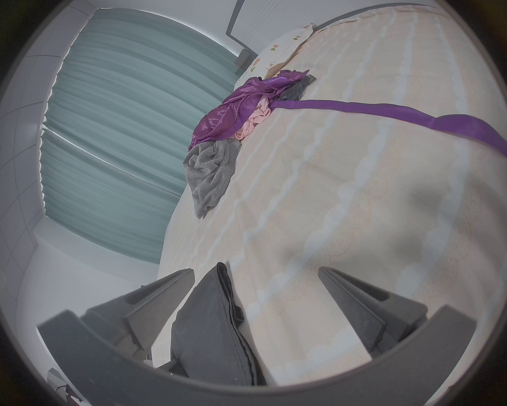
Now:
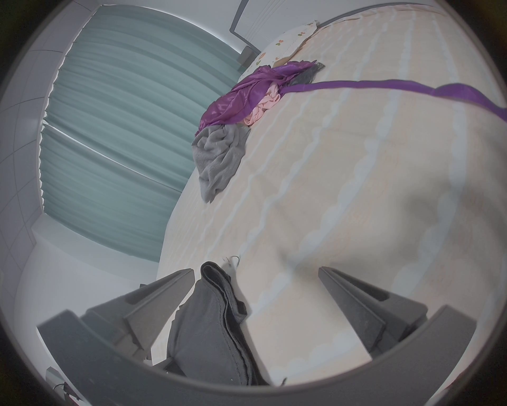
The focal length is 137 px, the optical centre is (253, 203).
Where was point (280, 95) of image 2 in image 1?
[271, 109]
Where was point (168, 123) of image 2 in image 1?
[167, 128]
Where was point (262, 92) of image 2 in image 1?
[252, 106]
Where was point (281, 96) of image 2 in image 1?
[271, 111]
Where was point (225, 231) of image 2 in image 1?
[213, 252]
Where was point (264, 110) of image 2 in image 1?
[254, 125]
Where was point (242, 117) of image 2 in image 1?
[233, 132]
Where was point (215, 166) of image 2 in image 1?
[204, 186]
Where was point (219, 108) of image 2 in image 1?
[210, 123]
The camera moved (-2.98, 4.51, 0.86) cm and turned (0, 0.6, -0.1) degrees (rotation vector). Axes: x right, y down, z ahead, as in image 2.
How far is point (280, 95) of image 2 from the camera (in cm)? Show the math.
Match in image 1: (271, 109)
Lens distortion: too large to triangulate
Depth by eye ≈ 30.4 cm
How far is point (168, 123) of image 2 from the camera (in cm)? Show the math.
Match in image 1: (167, 128)
Lens distortion: too large to triangulate
Depth by eye ≈ 115.3 cm
